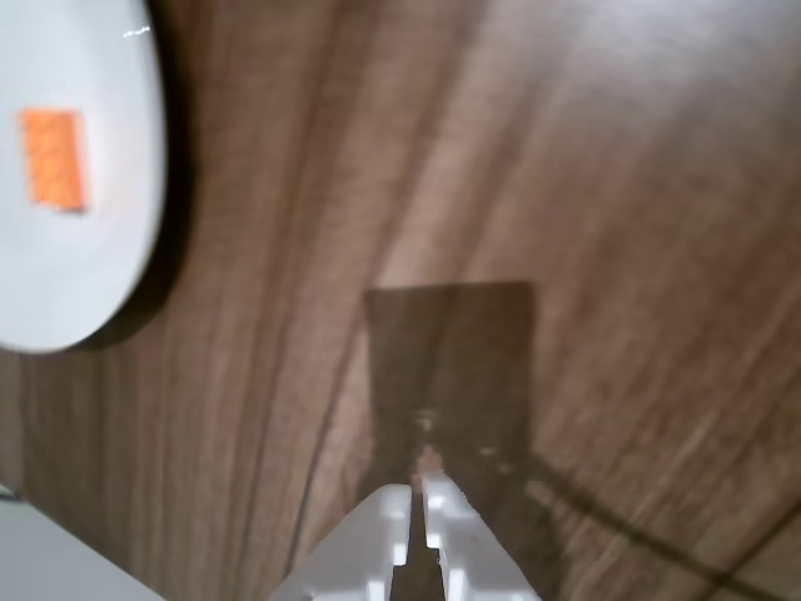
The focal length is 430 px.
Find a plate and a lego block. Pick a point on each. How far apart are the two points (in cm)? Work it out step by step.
Plate: at (119, 249), depth: about 16.4 cm
Lego block: at (54, 157), depth: about 16.5 cm
Difference in the image plane: about 4.4 cm
Depth difference = 16.5 - 16.4 = 0.1 cm
Distance = sqrt(difference in the image plane^2 + depth difference^2) = sqrt(4.4^2 + 0.1^2) = 4.4 cm
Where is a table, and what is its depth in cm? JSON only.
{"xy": [626, 187], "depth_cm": 11.7}
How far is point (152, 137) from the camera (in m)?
0.140
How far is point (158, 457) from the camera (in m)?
0.228
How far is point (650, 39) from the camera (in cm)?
10.5
